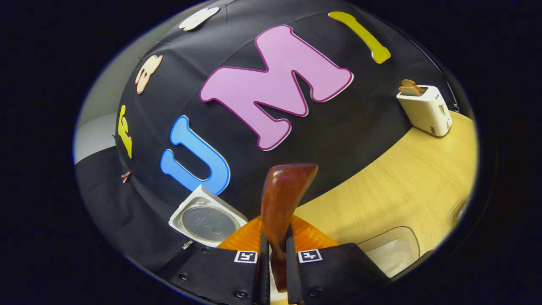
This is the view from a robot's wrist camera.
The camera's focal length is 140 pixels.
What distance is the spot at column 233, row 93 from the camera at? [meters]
0.319 m

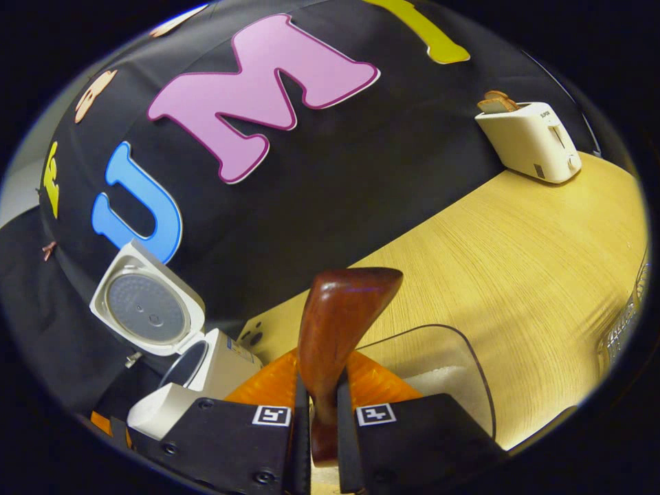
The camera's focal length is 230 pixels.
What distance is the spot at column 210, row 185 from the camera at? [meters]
0.361 m

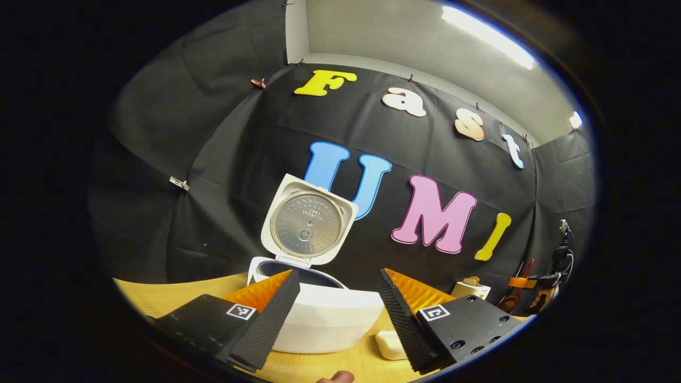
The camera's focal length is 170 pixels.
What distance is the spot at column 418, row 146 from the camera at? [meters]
0.656 m

